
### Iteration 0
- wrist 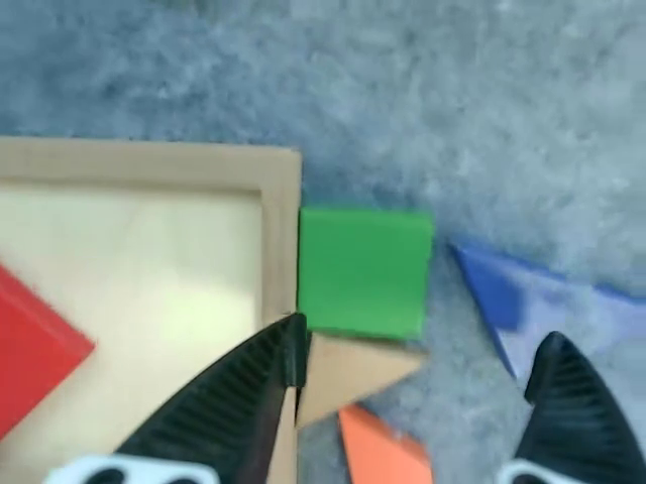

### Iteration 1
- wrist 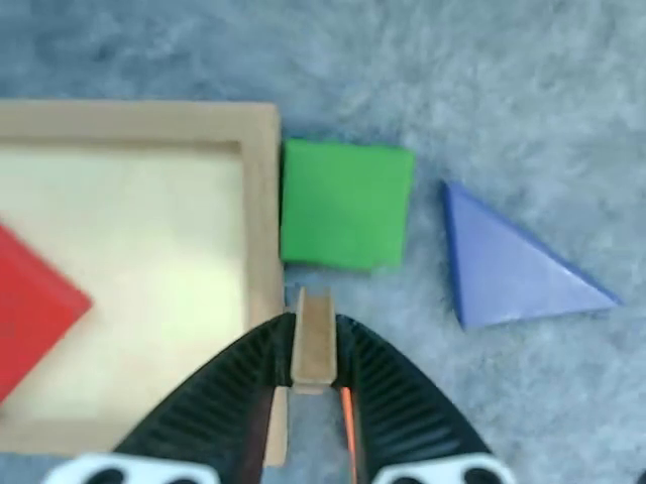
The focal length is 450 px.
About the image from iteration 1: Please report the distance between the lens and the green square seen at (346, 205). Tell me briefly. 5.1 inches or so.
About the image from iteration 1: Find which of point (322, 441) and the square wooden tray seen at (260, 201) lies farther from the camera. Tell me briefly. Point (322, 441).
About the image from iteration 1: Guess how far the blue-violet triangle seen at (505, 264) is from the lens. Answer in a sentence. It's 5.5 inches away.
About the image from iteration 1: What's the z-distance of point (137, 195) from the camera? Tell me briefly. Roughly 5.4 inches from the viewpoint.
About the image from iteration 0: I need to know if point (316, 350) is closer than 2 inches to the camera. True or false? false
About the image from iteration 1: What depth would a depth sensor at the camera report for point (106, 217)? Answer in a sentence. Its depth is about 5.5 inches.
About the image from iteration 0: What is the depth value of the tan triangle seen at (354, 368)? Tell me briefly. Looks like 5.2 inches.
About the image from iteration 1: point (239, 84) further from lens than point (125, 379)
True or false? false
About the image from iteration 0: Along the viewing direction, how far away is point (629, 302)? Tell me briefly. 5.1 inches from the camera.
